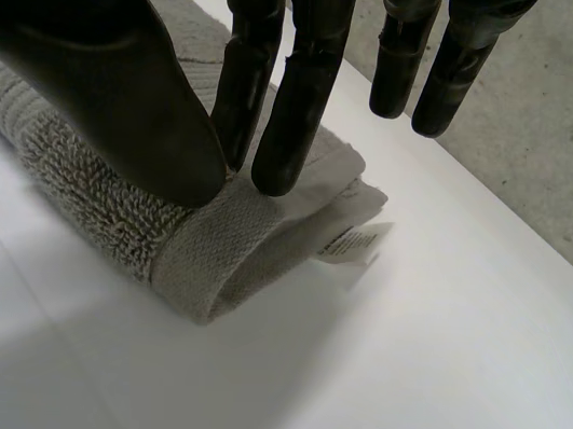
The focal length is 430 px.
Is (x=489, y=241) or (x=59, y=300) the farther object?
(x=489, y=241)

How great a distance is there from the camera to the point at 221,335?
0.761 ft

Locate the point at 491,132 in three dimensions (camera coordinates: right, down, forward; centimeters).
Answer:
(25.2, -10.1, 53.8)

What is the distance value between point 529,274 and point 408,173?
15.9 cm

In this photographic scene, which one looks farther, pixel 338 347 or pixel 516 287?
pixel 516 287

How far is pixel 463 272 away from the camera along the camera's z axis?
379mm

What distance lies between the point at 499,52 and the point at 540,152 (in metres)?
0.128

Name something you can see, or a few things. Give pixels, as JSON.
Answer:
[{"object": "small white label", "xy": [354, 241]}]

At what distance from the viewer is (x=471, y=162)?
556mm

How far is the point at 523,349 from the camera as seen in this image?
14.08 inches

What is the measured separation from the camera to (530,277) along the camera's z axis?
0.437 metres

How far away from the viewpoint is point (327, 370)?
0.250 meters

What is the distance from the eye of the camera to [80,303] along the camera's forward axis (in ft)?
0.673

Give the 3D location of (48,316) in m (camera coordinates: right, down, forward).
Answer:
(-0.113, 0.048, 0.194)

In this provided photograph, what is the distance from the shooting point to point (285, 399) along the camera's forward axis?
0.743ft

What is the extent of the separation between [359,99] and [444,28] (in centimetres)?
14.5

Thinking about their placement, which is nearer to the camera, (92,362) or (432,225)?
(92,362)

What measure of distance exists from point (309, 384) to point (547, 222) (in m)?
0.423
